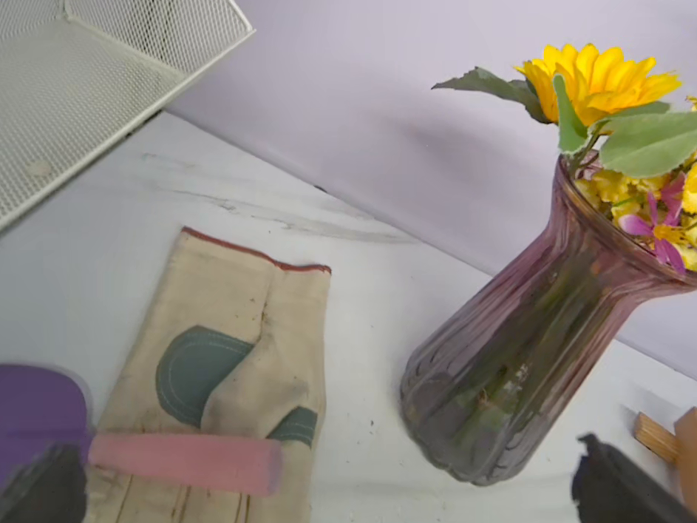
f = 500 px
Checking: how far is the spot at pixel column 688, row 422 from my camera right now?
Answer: Depth: 46.4 centimeters.
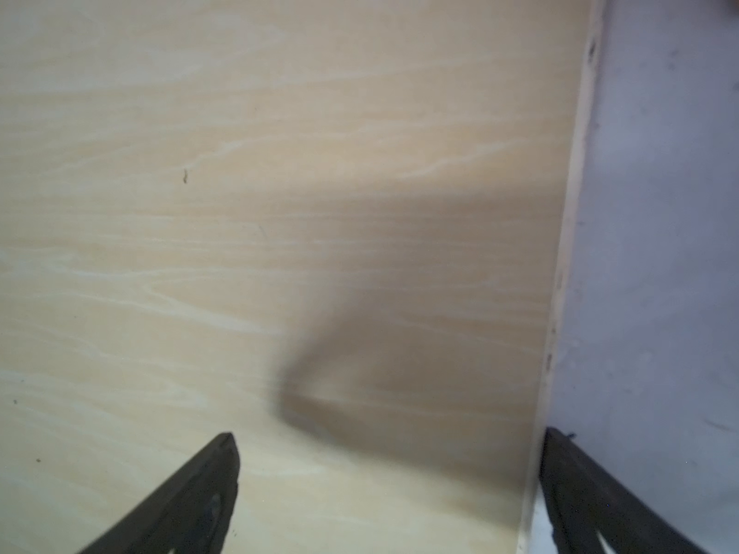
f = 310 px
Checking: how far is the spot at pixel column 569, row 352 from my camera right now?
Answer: Depth: 9.1 centimeters.
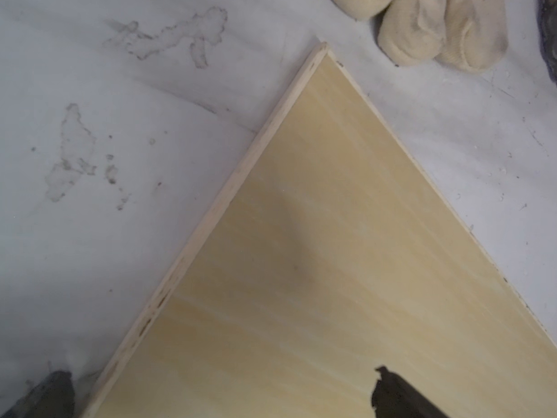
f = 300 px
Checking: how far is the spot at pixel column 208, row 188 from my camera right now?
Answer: Depth: 11.1 centimeters.
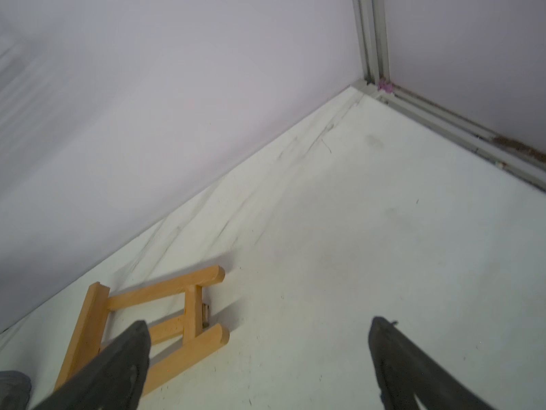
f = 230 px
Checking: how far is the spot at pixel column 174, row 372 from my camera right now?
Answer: Depth: 24.4 centimeters.
